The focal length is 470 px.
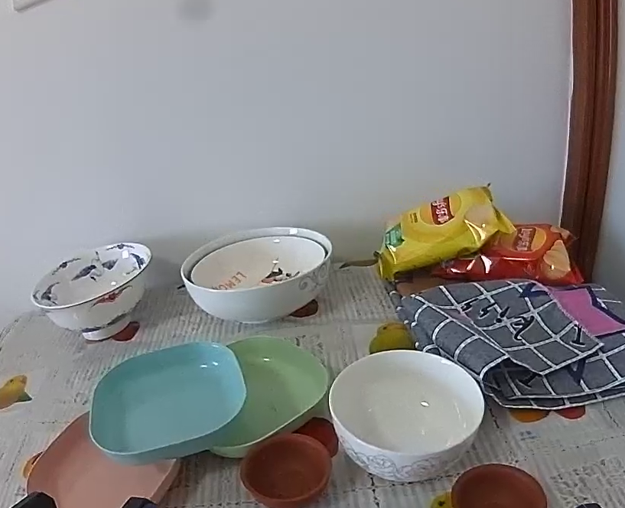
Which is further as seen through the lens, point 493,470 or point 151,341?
point 151,341

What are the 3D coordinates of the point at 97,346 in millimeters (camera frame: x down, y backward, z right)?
(109, -579, -290)

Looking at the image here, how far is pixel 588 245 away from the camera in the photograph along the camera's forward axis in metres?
0.719

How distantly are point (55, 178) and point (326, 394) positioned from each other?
54.6 centimetres

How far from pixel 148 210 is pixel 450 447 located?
0.562 meters

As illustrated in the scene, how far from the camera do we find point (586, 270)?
0.733m

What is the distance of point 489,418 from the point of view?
0.393 m

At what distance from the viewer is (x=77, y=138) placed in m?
0.641

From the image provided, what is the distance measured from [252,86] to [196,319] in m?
0.334

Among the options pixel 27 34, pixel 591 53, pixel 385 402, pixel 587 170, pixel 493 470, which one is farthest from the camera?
pixel 587 170

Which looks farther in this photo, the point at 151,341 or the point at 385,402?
the point at 151,341

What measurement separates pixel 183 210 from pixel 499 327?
476mm

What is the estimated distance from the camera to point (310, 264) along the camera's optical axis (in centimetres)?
64.6

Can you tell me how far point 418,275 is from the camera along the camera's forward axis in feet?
2.106

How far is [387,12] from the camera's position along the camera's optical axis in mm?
622

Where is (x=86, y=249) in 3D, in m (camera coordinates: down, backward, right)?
(-0.024, -0.697, -0.359)

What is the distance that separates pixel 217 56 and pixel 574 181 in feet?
1.940

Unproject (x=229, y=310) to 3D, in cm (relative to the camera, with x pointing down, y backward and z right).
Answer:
(6.3, -54.5, -9.8)

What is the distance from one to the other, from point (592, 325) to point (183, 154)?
1.921ft

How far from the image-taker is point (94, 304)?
53.4cm

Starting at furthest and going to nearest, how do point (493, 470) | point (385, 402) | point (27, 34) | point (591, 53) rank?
1. point (591, 53)
2. point (27, 34)
3. point (385, 402)
4. point (493, 470)

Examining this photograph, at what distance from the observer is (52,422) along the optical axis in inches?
17.60

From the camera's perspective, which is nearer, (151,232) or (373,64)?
(373,64)
